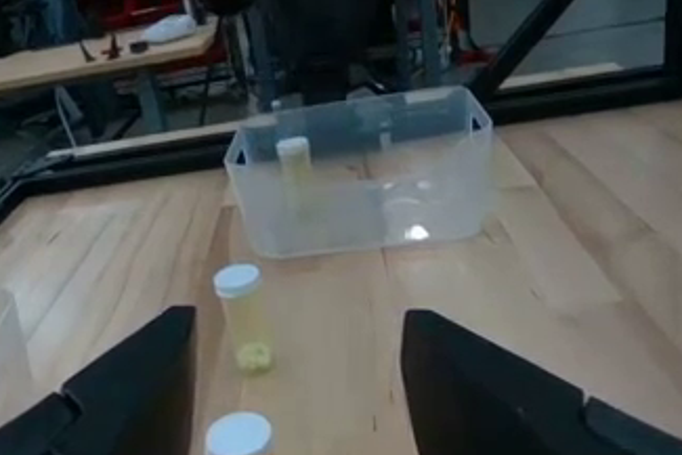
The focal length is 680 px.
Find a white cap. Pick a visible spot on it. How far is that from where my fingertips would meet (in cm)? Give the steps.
Where the fingertips would meet: at (314, 347), depth ≈ 11.0 cm
White cap: at (238, 443), depth ≈ 26.1 cm
Forward = object depth - fingertip depth = 26.1 - 11.0 = 15.1 cm
Right of the fingertips ≈ -1.5 cm
Down from the fingertips ≈ 6.4 cm
Straight-line distance = √(forward² + right² + down²) = √(15.1² + (-1.5)² + 6.4²) = 16.5 cm
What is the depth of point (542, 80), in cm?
74.7
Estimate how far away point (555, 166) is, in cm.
59.8
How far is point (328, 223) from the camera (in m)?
0.509
